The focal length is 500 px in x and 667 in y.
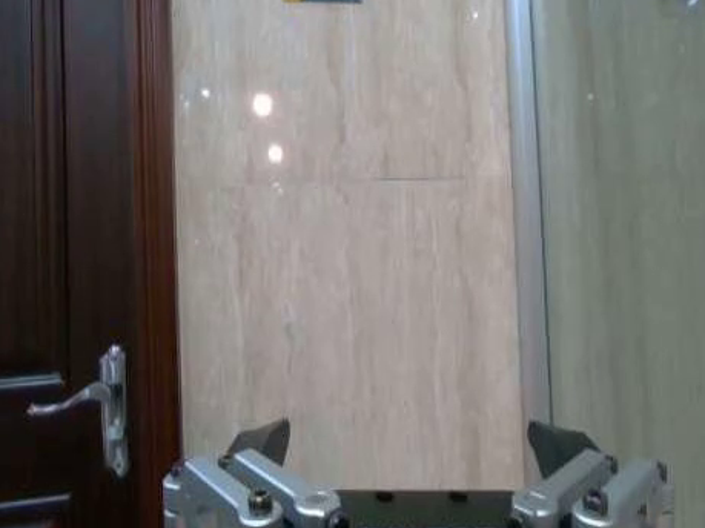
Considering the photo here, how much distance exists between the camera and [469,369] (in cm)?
73.2

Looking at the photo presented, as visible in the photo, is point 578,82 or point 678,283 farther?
point 578,82

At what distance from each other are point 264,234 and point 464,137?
31.8 centimetres

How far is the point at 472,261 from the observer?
29.23 inches

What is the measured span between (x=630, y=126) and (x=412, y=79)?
316 millimetres

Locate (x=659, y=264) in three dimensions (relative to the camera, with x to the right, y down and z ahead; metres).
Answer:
(0.329, 0.001, 0.511)

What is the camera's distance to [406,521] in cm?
13.5

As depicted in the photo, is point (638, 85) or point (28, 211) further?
point (28, 211)

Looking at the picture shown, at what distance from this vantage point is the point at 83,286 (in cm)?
77.9

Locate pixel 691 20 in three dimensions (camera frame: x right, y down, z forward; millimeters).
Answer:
(341, -183, 478)

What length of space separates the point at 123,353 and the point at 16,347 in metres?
0.153

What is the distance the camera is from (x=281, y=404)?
2.328 feet

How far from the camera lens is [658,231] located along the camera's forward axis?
1.687 feet

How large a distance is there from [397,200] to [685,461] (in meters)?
0.434

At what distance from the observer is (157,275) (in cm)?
68.2

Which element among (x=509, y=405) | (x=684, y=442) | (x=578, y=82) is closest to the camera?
(x=684, y=442)

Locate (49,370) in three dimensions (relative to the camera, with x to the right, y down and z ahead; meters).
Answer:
(-0.446, 0.119, 0.769)

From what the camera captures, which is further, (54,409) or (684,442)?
(54,409)

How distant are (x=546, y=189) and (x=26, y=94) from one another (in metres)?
0.787

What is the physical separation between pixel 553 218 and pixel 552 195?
26 mm

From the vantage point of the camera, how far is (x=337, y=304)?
72.1 cm

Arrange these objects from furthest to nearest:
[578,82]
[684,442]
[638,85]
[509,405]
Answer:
[509,405], [578,82], [638,85], [684,442]

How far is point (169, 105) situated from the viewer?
27.56 inches
